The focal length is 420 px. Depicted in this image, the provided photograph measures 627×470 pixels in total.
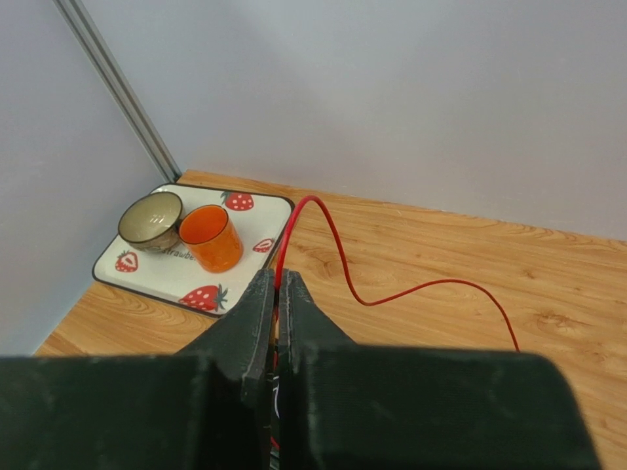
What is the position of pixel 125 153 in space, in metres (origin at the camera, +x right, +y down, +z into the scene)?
(-0.396, -0.172, 0.854)

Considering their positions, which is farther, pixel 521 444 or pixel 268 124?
pixel 268 124

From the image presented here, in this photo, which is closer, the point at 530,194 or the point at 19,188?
the point at 530,194

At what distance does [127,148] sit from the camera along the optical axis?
85.6cm

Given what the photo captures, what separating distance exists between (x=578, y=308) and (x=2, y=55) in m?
0.90

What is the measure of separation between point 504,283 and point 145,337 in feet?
1.80

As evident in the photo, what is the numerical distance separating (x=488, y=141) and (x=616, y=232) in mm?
215

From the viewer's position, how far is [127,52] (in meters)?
0.73

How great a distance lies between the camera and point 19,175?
0.67 m

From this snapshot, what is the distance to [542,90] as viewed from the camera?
19.50 inches

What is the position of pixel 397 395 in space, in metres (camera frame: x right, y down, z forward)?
(0.006, 0.012, 0.033)

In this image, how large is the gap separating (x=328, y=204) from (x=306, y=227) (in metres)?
0.06

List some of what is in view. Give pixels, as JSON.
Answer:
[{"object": "red cable", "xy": [340, 248]}]

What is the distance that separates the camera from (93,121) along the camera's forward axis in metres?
0.78

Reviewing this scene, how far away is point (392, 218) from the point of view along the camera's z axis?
28.37 inches

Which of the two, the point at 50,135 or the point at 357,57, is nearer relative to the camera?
the point at 357,57

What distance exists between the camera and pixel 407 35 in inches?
19.98

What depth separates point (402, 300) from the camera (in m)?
0.62
